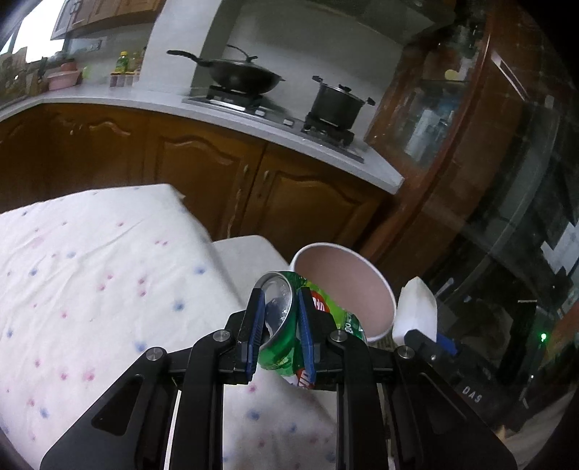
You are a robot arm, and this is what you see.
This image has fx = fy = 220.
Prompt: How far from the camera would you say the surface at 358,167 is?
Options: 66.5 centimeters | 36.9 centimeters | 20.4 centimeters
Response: 66.5 centimeters

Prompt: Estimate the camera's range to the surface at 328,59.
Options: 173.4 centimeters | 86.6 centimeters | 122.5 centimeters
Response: 86.6 centimeters

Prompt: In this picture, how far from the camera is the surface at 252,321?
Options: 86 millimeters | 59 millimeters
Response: 86 millimeters

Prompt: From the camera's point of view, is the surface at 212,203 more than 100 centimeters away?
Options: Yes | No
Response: No

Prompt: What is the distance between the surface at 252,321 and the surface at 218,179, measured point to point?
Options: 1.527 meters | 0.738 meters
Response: 0.738 meters

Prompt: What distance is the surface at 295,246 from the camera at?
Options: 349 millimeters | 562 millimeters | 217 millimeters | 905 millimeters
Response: 905 millimeters

